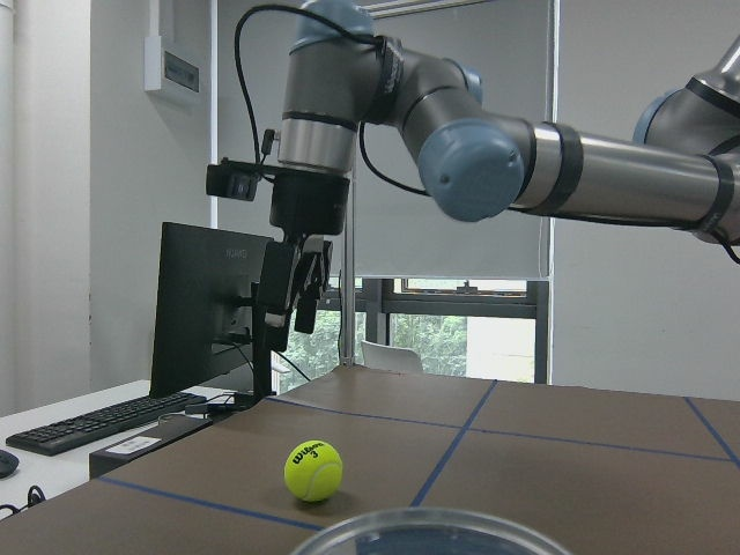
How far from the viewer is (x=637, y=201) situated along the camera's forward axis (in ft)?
1.823

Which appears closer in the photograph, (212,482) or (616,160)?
(616,160)

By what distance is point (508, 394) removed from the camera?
112.4 cm

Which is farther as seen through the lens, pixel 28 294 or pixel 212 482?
pixel 28 294

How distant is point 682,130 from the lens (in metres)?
0.664

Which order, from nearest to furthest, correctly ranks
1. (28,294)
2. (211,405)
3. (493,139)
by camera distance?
1. (493,139)
2. (211,405)
3. (28,294)

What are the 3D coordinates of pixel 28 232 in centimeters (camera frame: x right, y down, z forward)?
(-152.6, -17.7, 219.3)

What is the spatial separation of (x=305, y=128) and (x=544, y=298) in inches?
74.56

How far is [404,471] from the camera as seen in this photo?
2.468ft

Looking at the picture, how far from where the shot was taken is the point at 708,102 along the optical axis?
2.106 feet

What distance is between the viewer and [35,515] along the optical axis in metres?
0.582

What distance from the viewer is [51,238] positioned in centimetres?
215.9

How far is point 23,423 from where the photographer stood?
1.218 m

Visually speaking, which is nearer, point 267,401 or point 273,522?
point 273,522

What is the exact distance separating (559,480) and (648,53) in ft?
6.044

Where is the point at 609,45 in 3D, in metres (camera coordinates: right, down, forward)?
(0.720, -0.873, 2.110)

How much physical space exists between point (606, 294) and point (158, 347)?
5.395 ft

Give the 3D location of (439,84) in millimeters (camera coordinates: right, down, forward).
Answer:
(20, -180, 524)

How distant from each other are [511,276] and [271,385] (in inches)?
54.03

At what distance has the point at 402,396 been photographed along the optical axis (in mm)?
1100

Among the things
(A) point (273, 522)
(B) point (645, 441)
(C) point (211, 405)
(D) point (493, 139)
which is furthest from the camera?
(C) point (211, 405)

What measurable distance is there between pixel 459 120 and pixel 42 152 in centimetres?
229.1

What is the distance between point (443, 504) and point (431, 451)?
16.7 cm
